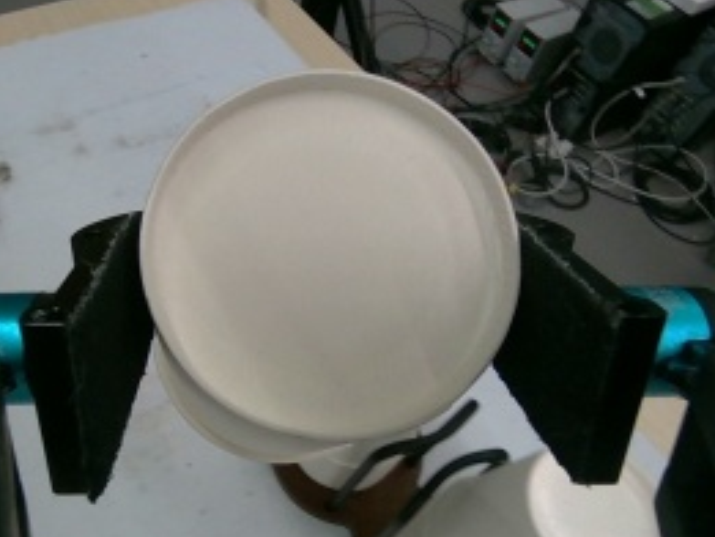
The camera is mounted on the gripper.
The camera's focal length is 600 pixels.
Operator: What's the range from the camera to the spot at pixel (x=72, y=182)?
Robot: Estimated at 50.1 cm.
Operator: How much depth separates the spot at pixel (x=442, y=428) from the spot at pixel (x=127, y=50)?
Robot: 20.8 cm more distance.
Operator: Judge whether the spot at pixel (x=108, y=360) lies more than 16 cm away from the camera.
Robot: Nope
